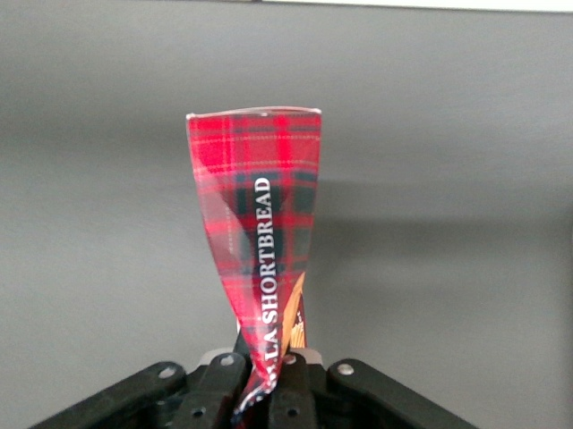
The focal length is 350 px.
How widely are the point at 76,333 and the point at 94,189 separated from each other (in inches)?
4.98

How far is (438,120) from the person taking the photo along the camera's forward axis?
300 mm

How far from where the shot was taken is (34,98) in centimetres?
28.8

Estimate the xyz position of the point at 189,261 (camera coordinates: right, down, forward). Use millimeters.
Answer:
(-86, 36, 299)

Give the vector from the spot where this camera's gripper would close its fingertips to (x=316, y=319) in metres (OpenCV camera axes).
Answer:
(0.036, 0.036, 0.141)

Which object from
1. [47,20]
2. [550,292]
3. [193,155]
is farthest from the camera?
[550,292]

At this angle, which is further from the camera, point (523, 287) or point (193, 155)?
point (523, 287)

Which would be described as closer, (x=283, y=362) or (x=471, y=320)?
(x=283, y=362)

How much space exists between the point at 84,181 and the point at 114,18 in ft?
0.456

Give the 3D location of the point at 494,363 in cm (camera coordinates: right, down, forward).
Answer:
(18.7, 13.1, 31.4)

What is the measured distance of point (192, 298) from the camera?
0.986 feet

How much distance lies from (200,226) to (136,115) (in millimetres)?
108

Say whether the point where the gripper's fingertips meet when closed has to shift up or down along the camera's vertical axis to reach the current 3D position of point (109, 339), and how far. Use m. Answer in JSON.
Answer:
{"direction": "down", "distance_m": 0.052}

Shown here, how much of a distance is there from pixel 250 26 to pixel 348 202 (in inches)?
6.74

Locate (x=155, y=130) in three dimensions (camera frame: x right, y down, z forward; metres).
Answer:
(-0.113, -0.076, 0.293)

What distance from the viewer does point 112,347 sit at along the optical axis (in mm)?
300

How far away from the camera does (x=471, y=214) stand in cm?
30.6

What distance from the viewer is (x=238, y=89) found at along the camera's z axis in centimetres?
29.4

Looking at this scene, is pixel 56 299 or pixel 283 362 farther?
pixel 56 299

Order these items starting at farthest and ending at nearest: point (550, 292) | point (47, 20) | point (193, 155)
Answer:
point (550, 292) > point (47, 20) > point (193, 155)

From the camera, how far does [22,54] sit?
28.7 cm

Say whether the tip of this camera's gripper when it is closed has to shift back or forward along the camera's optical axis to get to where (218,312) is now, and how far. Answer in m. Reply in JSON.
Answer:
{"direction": "forward", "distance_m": 0.139}

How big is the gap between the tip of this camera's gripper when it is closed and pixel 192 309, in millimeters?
158

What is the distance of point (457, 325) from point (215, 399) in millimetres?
283

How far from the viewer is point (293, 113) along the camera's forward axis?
0.346ft

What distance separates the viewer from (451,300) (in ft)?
1.014

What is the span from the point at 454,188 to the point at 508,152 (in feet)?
0.190
